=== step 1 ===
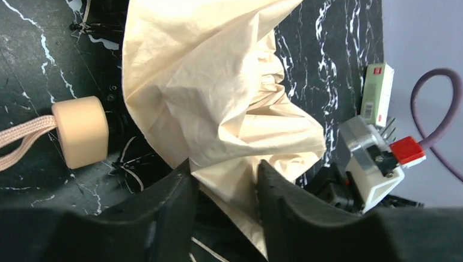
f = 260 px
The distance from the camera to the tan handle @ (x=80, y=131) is 139 millimeters.
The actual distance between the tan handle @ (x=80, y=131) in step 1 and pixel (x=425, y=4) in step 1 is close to 604 millimeters.
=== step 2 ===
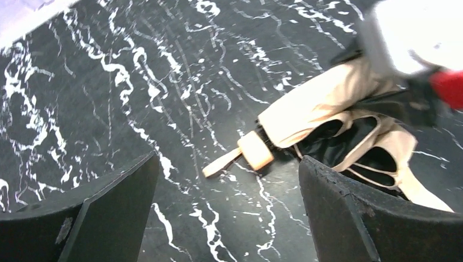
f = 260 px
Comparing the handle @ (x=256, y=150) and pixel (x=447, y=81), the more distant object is the handle @ (x=256, y=150).
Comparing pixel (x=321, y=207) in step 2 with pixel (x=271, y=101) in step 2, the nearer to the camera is pixel (x=321, y=207) in step 2.
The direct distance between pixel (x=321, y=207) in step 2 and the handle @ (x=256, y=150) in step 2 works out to 181 millimeters.
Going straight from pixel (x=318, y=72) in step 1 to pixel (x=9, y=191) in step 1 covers 366 millimeters.
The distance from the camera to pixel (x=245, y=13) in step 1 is 142 millimeters.
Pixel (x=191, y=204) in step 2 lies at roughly 300 millimeters from the camera.
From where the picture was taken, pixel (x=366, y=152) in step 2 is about 279 millimeters away.
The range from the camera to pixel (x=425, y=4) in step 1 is 477 millimeters.
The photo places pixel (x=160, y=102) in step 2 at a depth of 354 millimeters.
